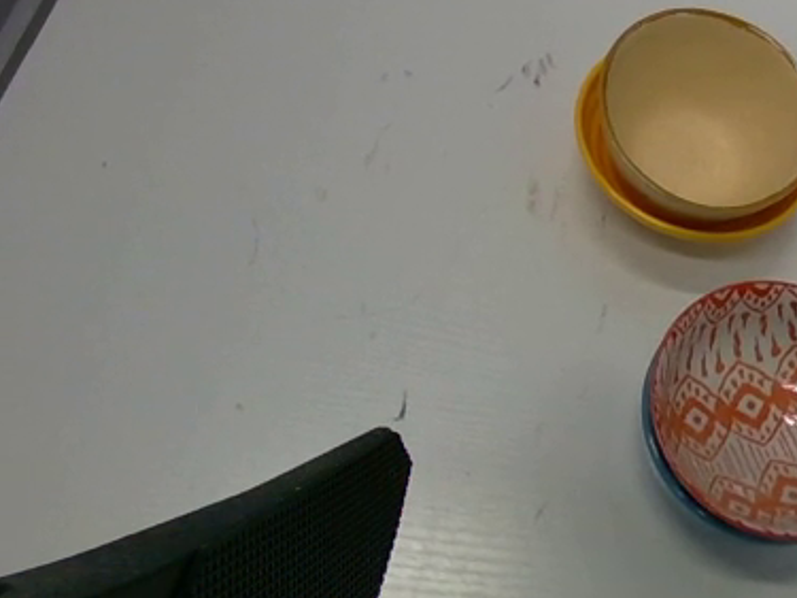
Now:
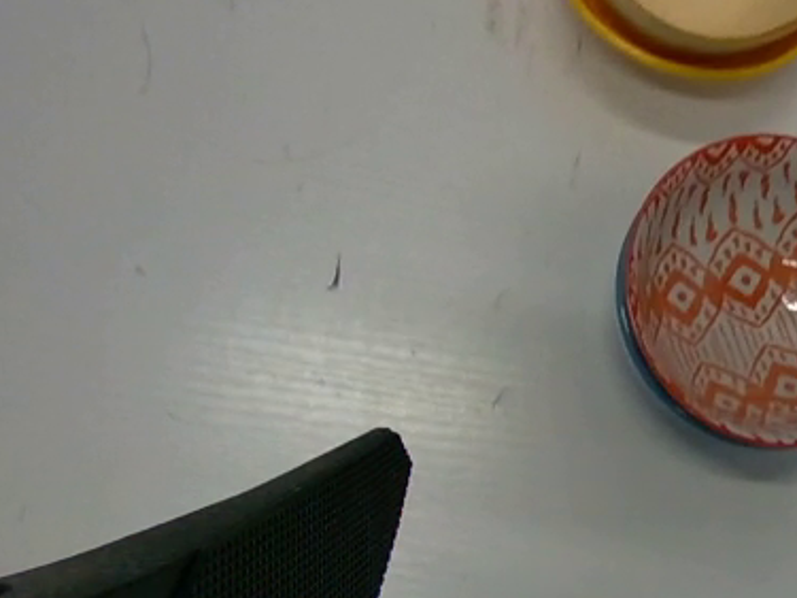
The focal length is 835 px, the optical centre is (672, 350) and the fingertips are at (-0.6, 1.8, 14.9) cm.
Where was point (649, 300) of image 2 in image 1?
[670, 421]
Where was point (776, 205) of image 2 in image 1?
[774, 340]
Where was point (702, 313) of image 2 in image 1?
[715, 434]
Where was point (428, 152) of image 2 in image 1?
[479, 306]
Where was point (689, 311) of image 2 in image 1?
[703, 432]
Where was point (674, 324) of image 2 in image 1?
[691, 443]
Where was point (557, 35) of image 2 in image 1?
[585, 211]
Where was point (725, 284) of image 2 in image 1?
[733, 409]
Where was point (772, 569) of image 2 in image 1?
out of view
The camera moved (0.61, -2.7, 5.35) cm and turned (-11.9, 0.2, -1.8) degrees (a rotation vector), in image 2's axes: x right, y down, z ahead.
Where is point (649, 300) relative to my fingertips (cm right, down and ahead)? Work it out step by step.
Same point in image 1: (670, 421)
Lens distortion: small
With the camera's turn undone = (670, 421) rotated by (11.9, -0.2, 1.8) degrees = (668, 247)
Disparity in y = 247 − 300 = -53 px
Pixels from centre = 247 − 350 = -103 px
Depth = (focal length × move down − pixels from centre × move ahead) / disparity = (835 × (-2.7) − (-103) × 5.35) / (-53) = (-2254.5 − (-551.05)) / (-53) = -1703.45 / (-53) = 32.1 cm
Right of the camera = (x − centre x) × depth / focal length = (649 − 672) × 32.1 / 835 = -0.9 cm
Down from the camera = (y − centre y) × depth / focal length = (300 − 350) × 32.1 / 835 = -1.9 cm
Offset = (right, down, depth) − fingertips = (-0.9, -1.9, 32.1) − (-0.6, 1.8, 14.9) = (-0.3, -3.7, 17.2) cm
Would the fingertips close on that exact spot? no
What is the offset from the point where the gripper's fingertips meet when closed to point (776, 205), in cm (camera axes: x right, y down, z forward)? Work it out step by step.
Same point in image 1: (774, 340)
Lens distortion: small
With the camera's turn undone = (774, 340) rotated by (11.9, -0.2, 1.8) degrees = (777, 167)
Disparity in y = 167 − 205 = -38 px
Pixels from centre = 167 − 350 = -183 px
Depth = (focal length × move down − pixels from centre × move ahead) / disparity = (835 × (-2.7) − (-183) × 5.35) / (-38) = (-2254.5 − (-979.05)) / (-38) = -1275.45 / (-38) = 33.6 cm
Right of the camera = (x − centre x) × depth / focal length = (776 − 672) × 33.6 / 835 = 4.2 cm
Down from the camera = (y − centre y) × depth / focal length = (205 − 350) × 33.6 / 835 = -5.8 cm
Offset = (right, down, depth) − fingertips = (4.2, -5.8, 33.6) − (-0.6, 1.8, 14.9) = (4.8, -7.6, 18.7) cm
Would the fingertips close on that exact spot? no
